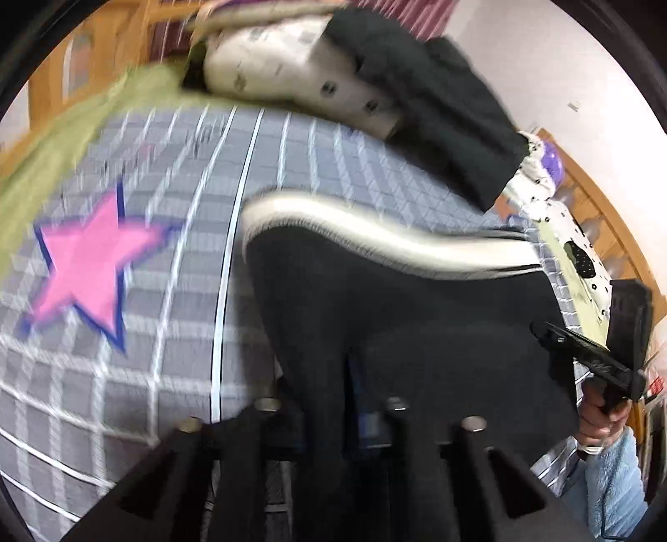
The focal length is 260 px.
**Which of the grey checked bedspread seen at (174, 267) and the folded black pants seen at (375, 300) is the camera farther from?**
The grey checked bedspread

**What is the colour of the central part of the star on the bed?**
The central part of the star is pink.

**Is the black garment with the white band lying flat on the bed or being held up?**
The black garment with the white band is being held up by the gripper.

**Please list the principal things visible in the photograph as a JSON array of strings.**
["bed with a wooden frame", "checked bedspread", "star design", "black garment with a white band", "dark cloth", "white pillow with dark markings", "gripper jaws", "hand holding a black device"]

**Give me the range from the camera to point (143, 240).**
Roughly 6.9 inches

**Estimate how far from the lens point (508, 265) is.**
Roughly 8.4 inches

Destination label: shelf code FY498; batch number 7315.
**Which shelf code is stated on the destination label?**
The shelf code stated on the destination label is FY498.

